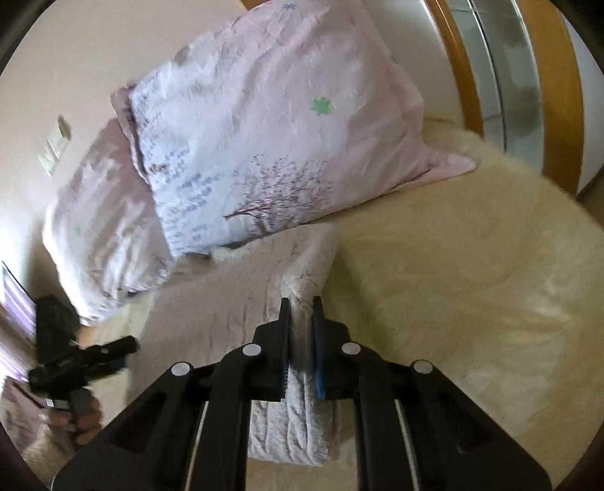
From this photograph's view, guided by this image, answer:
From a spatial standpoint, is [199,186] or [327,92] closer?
[327,92]

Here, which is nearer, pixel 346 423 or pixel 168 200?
pixel 346 423

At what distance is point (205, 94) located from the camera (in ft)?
0.792

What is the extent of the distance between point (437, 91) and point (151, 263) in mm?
642

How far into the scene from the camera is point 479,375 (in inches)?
3.79

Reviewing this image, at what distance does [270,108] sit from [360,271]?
199 mm

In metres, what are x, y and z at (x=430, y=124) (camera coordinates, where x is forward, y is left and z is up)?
(0.342, -0.239, 0.226)

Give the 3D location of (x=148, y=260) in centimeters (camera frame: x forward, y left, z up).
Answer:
(35.2, 27.4, -2.6)

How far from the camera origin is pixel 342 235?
25.6 centimetres

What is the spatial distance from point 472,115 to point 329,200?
1.464 ft

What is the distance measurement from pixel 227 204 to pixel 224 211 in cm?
1.1

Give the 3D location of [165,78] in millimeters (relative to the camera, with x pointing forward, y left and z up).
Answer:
(249, 216, 267)

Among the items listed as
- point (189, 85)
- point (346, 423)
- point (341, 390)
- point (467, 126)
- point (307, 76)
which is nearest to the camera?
point (341, 390)

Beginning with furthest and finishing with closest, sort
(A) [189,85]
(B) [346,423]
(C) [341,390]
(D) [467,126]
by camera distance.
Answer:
(D) [467,126] > (A) [189,85] > (B) [346,423] > (C) [341,390]

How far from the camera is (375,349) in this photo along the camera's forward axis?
149mm

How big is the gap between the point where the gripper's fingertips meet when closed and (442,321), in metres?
0.101

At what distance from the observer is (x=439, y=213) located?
212mm

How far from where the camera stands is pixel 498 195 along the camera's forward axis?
18.1 cm

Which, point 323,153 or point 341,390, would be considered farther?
point 323,153

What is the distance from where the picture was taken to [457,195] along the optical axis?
216 mm

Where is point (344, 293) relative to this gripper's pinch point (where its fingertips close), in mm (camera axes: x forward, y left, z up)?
(71, -36, -5)

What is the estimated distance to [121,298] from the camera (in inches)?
15.59

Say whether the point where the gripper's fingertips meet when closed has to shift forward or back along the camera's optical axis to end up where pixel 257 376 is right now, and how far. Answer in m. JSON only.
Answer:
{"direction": "back", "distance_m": 0.056}

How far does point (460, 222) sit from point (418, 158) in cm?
11.0

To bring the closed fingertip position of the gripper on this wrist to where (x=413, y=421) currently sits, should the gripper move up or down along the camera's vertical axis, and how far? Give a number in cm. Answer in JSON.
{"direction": "down", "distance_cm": 2.1}

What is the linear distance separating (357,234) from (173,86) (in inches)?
13.56

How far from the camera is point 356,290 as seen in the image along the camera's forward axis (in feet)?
0.643
